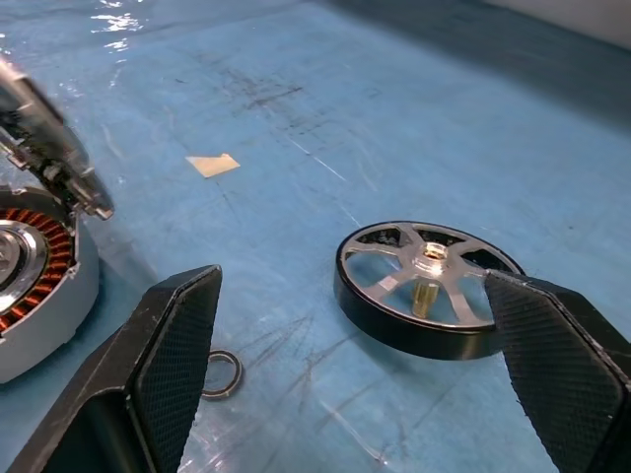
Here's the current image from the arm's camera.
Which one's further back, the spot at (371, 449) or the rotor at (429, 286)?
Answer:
The rotor at (429, 286), it's more distant.
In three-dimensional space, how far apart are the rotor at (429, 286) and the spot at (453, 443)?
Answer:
~6.2 cm
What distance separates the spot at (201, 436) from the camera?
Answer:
Estimated at 14.6 cm.
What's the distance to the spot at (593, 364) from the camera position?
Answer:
Somewhere near 6.4 cm.
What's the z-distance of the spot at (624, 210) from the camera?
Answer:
The spot at (624, 210) sits about 25.2 cm away.
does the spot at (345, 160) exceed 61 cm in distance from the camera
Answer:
No.
